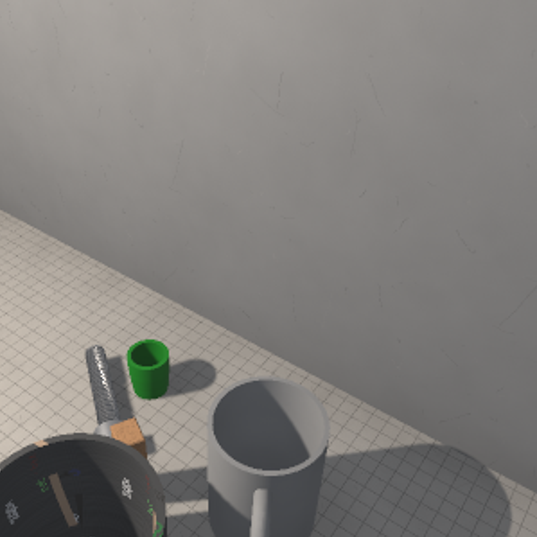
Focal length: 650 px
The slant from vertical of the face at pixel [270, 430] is 0°.
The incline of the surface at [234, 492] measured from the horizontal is 90°.
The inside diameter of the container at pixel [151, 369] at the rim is 2.5 cm.
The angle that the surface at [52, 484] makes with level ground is 86°.
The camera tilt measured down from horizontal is 38°.
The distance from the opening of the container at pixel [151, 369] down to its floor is 3.3 cm.
